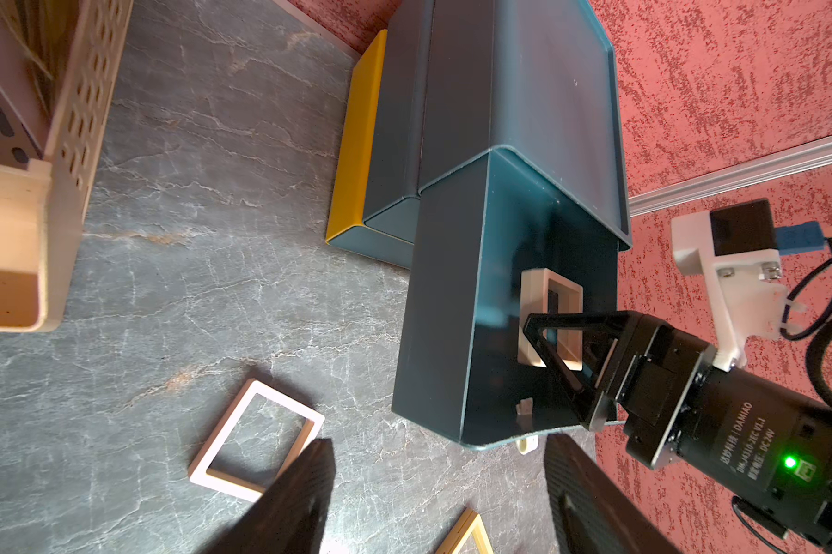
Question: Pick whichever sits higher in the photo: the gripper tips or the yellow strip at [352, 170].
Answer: The yellow strip at [352, 170] is higher in the photo.

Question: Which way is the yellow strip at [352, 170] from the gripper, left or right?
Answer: I'd say left.

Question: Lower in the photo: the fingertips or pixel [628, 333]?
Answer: The fingertips are lower in the photo.

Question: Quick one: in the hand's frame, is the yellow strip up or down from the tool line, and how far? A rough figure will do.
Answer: Around 4 cm up, I think.

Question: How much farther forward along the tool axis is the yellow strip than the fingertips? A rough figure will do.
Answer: I'd say 24 cm.

